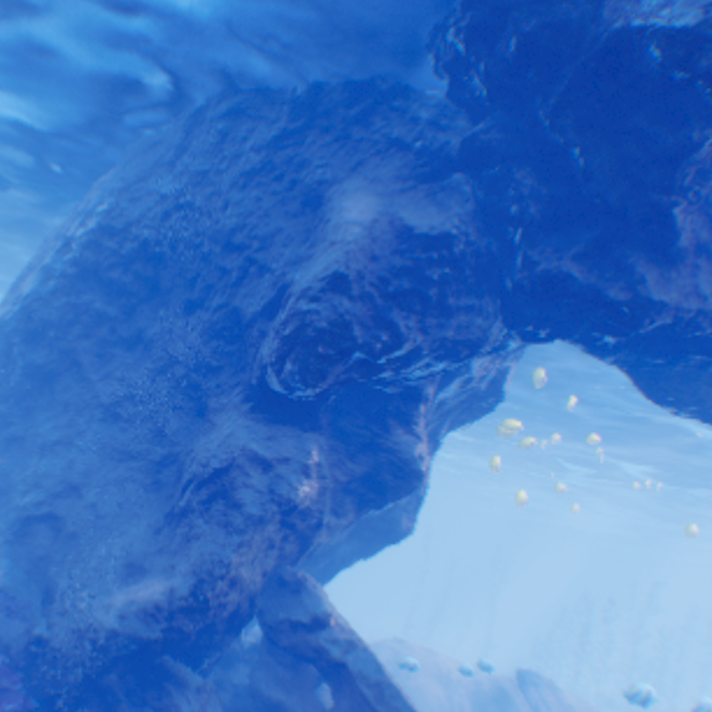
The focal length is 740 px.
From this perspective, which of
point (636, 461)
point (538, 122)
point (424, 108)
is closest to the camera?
point (538, 122)

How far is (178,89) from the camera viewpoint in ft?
41.1

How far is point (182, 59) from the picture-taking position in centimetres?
1165

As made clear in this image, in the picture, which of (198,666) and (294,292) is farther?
(198,666)

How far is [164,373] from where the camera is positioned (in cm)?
1267

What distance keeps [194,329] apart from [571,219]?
5.89 meters

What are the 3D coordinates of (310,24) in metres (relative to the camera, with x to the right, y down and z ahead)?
(-0.72, -4.34, 10.41)

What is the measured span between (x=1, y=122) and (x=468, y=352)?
10825 mm

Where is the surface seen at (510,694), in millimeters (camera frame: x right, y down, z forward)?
(4673, 10731, 23997)

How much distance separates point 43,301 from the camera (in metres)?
13.3

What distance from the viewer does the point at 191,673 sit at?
35.5 ft

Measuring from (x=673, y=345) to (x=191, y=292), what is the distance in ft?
23.7

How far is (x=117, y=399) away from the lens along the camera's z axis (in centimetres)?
1273

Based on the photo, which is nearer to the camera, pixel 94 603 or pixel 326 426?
pixel 94 603

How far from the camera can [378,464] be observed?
1227 cm

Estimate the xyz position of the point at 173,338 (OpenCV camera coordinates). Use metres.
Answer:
(-3.23, -0.29, 12.70)

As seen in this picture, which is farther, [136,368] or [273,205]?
[136,368]

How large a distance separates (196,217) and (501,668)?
48939 millimetres

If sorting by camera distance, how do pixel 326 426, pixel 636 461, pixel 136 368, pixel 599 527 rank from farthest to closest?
pixel 599 527 → pixel 636 461 → pixel 136 368 → pixel 326 426

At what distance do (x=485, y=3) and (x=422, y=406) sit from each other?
231 inches

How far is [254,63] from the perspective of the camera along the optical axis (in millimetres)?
11472

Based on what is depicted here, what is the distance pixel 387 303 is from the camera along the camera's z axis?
1032 cm

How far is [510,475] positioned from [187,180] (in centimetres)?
4244
